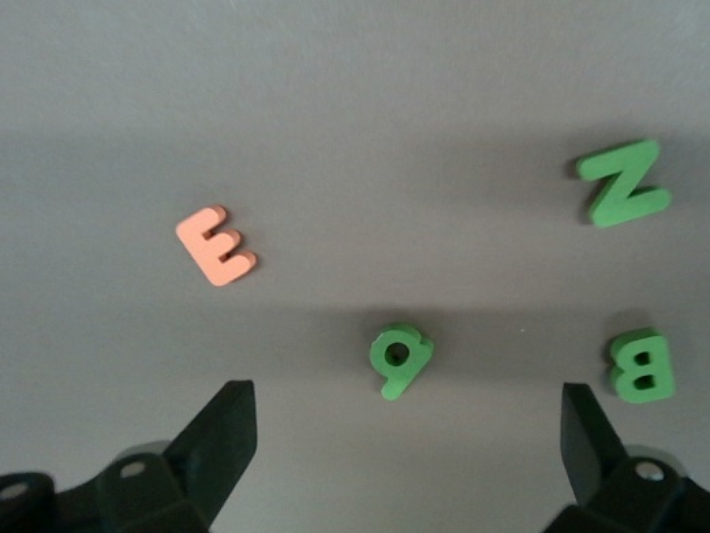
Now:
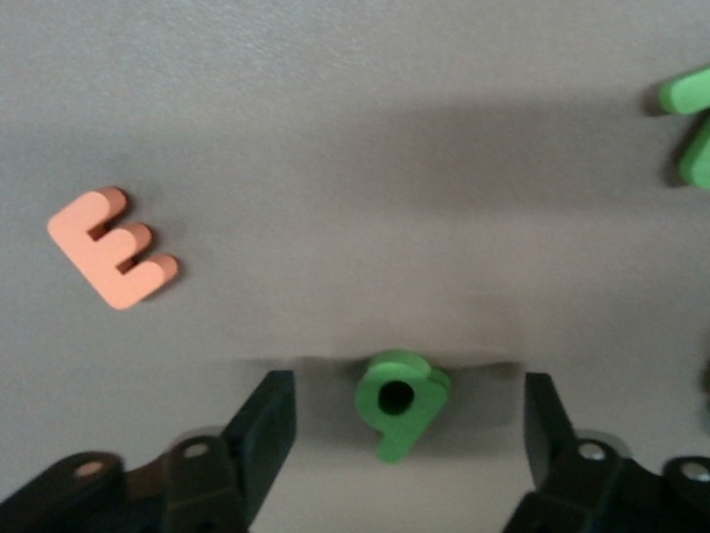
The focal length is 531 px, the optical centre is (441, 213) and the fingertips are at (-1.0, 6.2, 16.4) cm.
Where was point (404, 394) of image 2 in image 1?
[402, 351]
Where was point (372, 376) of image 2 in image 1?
[381, 339]
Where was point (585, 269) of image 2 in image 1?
[526, 276]
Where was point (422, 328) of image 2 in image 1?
[417, 307]
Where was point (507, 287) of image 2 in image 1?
[475, 284]
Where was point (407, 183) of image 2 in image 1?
[413, 211]
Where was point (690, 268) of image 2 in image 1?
[594, 279]
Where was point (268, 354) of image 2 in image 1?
[312, 320]
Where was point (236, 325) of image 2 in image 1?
[292, 300]
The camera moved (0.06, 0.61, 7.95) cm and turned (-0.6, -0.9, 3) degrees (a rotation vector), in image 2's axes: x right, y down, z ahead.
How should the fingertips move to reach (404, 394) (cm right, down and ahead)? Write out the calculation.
Same point in image 1: (402, 351)
Lens distortion: small
Without the rotation = (402, 351) rotated by (0.6, 0.9, -3) degrees = (418, 347)
Parallax in y = 347 - 394 = -47 px
Pixels from centre = 347 - 213 = 134 px
Depth = (focal length · move down - pixels from centre · move ahead) / parallax = (531 · 0.61 - 134 · 7.95) / (-47) = (323.91 - 1065.3) / (-47) = -741.39 / (-47) = 15.8 cm
Right of the camera = (x - centre x) · depth / focal length = (404 - 441) · 15.8 / 531 = -1.1 cm
Down from the camera = (y - centre y) · depth / focal length = (394 - 213) · 15.8 / 531 = 5.4 cm
From the fingertips = (right, down, depth) - fingertips = (-1.1, 5.4, 15.8) - (-1.0, 6.2, 16.4) = (-0.1, -0.8, -0.6) cm
Is that point where the fingertips would close? yes
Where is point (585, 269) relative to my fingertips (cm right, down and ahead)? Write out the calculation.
Same point in image 1: (526, 276)
Lens distortion: small
Without the rotation = (526, 276) rotated by (0.6, 0.9, -3) degrees = (538, 266)
Parallax in x = 538 - 585 = -47 px
Pixels from centre = 538 - 441 = 97 px
Depth = (focal length · move right - pixels from centre · move ahead) / parallax = (531 · 0.06 - 97 · 7.95) / (-47) = (31.86 - 771.15) / (-47) = -739.29 / (-47) = 15.7 cm
Right of the camera = (x - centre x) · depth / focal length = (585 - 441) · 15.7 / 531 = 4.3 cm
Down from the camera = (y - centre y) · depth / focal length = (269 - 213) · 15.7 / 531 = 1.7 cm
From the fingertips = (right, down, depth) - fingertips = (4.3, 1.7, 15.7) - (-1.0, 6.2, 16.4) = (5.3, -4.5, -0.7) cm
Is that point where the fingertips would close? no
